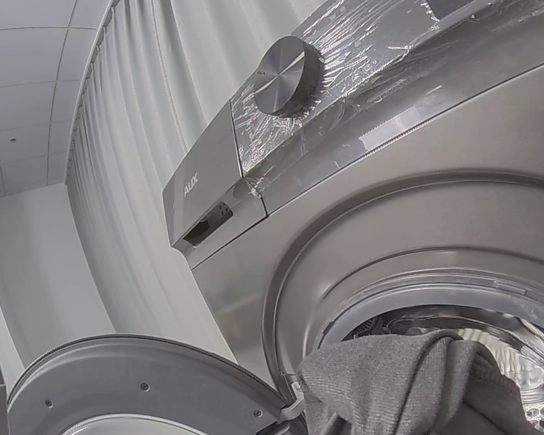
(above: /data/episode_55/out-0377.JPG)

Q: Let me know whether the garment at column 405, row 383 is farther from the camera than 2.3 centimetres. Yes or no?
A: Yes.
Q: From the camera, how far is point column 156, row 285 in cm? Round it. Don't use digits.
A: Two hundred three centimetres.
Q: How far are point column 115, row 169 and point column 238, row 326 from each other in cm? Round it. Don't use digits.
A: Two hundred twenty-seven centimetres.
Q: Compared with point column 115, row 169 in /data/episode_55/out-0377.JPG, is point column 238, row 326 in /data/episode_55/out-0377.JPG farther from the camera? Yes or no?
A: No.
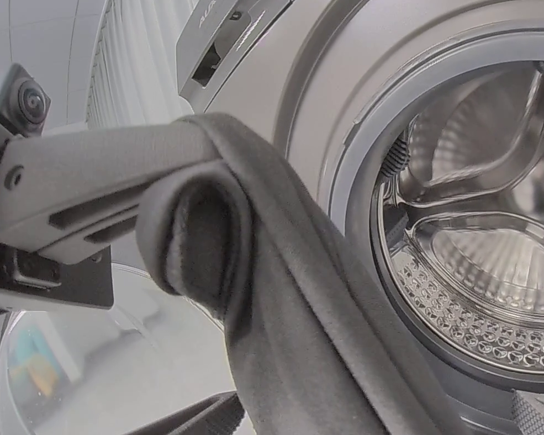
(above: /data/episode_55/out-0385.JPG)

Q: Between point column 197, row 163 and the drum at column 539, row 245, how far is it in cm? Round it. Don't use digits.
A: Forty-nine centimetres.
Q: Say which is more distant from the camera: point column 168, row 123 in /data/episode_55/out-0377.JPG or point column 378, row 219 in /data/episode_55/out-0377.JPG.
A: Point column 168, row 123 in /data/episode_55/out-0377.JPG.
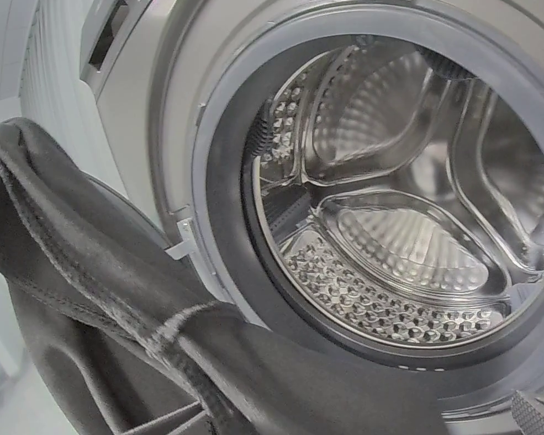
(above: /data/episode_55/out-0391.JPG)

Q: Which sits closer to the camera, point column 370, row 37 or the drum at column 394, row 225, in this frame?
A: Point column 370, row 37.
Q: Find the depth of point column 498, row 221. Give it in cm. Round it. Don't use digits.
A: Thirty-four centimetres.
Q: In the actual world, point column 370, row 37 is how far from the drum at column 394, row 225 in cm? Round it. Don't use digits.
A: Forty centimetres.
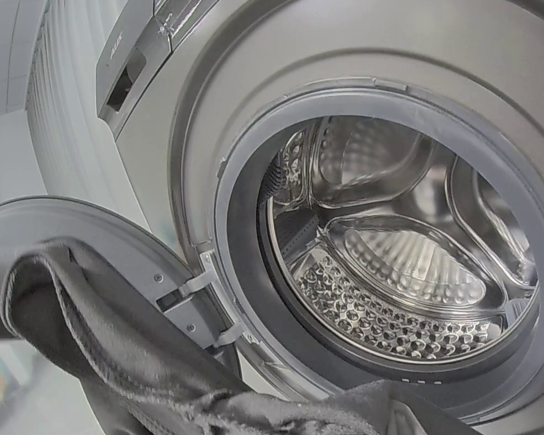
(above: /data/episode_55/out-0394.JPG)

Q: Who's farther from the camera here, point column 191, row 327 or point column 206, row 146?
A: Point column 191, row 327.
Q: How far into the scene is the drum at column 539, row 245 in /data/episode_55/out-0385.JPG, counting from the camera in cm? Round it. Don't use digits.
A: Thirty-two centimetres.
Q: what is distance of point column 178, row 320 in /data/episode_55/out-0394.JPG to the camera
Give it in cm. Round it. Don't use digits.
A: Thirty-three centimetres.
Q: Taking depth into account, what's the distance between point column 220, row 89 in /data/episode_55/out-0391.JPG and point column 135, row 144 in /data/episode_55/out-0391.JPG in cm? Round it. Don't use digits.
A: Sixteen centimetres.
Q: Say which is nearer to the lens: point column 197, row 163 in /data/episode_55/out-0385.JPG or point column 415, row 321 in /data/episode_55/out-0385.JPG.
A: Point column 197, row 163 in /data/episode_55/out-0385.JPG.
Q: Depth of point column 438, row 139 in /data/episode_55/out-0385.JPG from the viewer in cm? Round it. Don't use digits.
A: Forty-four centimetres.
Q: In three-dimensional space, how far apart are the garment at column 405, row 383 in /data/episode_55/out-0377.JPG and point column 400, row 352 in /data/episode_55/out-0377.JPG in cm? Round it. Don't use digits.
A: One centimetre.
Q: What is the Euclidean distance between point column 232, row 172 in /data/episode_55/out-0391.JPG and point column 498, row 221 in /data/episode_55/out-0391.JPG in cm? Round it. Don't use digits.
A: Thirty-eight centimetres.
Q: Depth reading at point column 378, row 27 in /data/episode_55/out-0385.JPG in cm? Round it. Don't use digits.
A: Seventeen centimetres.
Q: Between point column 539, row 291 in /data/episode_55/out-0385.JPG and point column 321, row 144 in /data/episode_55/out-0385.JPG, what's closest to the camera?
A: Point column 321, row 144 in /data/episode_55/out-0385.JPG.
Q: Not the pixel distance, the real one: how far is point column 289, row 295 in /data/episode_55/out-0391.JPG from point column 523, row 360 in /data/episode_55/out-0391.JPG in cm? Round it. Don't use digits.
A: Twenty-six centimetres.
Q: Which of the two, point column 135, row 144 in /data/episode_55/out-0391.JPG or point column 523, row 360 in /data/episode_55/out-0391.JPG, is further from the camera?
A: Point column 135, row 144 in /data/episode_55/out-0391.JPG.
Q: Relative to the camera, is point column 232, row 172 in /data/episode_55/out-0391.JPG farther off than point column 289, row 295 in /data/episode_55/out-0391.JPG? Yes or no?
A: No.
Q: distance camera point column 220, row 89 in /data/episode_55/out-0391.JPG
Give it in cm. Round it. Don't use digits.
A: Twenty-one centimetres.
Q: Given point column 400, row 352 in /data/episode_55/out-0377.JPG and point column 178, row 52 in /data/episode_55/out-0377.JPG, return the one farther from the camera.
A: Point column 178, row 52 in /data/episode_55/out-0377.JPG.
